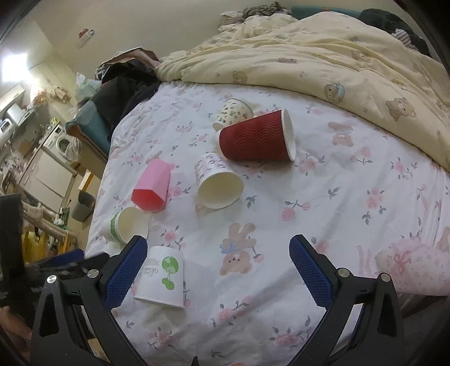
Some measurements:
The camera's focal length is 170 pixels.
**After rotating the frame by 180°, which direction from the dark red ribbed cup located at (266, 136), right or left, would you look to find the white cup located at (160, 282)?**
right

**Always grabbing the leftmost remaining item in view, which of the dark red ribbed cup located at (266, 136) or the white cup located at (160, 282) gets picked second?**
the dark red ribbed cup

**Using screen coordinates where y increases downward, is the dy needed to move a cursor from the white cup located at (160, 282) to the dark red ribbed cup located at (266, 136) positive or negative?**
negative

